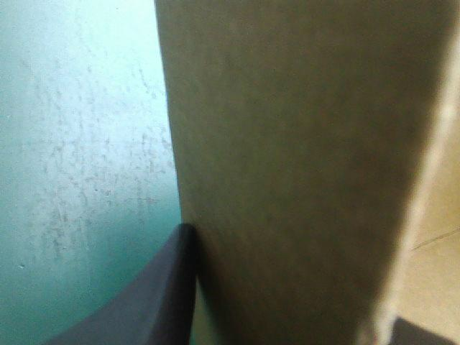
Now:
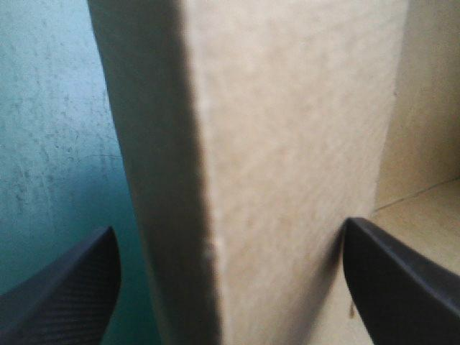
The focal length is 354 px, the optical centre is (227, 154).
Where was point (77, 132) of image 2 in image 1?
[116, 175]
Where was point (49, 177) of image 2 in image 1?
[87, 221]
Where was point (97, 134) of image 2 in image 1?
[135, 178]
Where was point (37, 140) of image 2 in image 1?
[77, 183]
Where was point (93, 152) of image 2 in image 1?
[131, 195]
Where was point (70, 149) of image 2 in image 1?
[108, 193]
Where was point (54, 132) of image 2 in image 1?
[94, 175]
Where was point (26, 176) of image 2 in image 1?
[65, 220]
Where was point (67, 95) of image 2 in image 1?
[107, 139]
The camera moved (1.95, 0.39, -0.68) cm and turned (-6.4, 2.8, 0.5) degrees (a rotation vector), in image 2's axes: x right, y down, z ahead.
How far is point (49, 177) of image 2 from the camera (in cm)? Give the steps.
Match in image 1: (87, 221)
Lens distortion: small
Corrected for the turn = (87, 221) rotated by (6.4, -2.8, -0.5) degrees = (69, 183)
Disparity in x = 69 - 49 = 20 px
Pixels from centre = 69 - 227 = -158 px
Depth = (focal length × move right - pixels from centre × move ahead) / disparity = (354 × 1.95 - (-158) × (-0.68)) / 20 = (690.3 - 107.44) / 20 = 582.86 / 20 = 29.1 cm
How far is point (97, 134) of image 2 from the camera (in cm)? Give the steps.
Match in image 1: (135, 178)
Lens distortion: small
Corrected for the turn = (135, 178) rotated by (6.4, -2.8, -0.5) degrees = (116, 139)
Disparity in x = 116 - 97 = 19 px
Pixels from centre = 116 - 227 = -111 px
Depth = (focal length × move right - pixels from centre × move ahead) / disparity = (354 × 1.95 - (-111) × (-0.68)) / 19 = (690.3 - 75.48) / 19 = 614.82 / 19 = 32.4 cm
